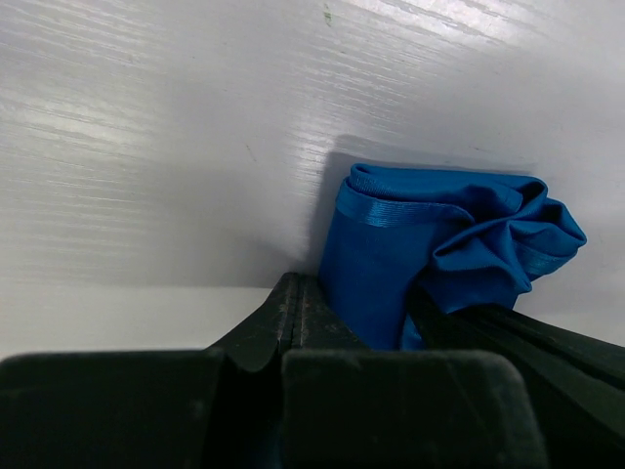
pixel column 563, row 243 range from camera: 0.135 m
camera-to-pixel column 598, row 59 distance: 0.121 m
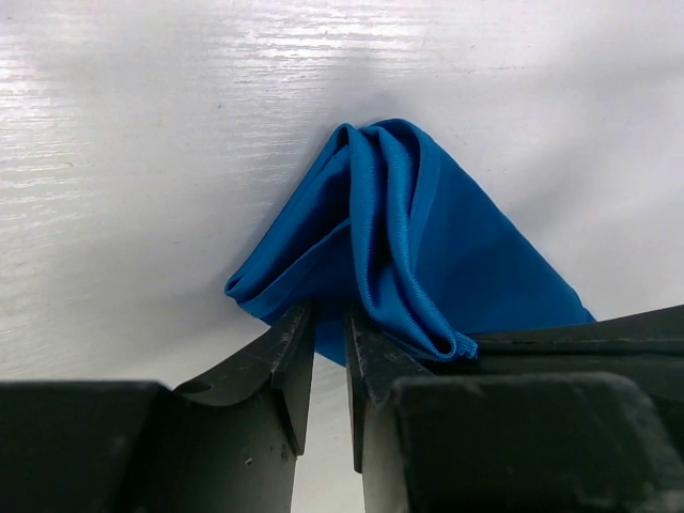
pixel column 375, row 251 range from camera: 0.126 m
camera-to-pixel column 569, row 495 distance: 0.029 m
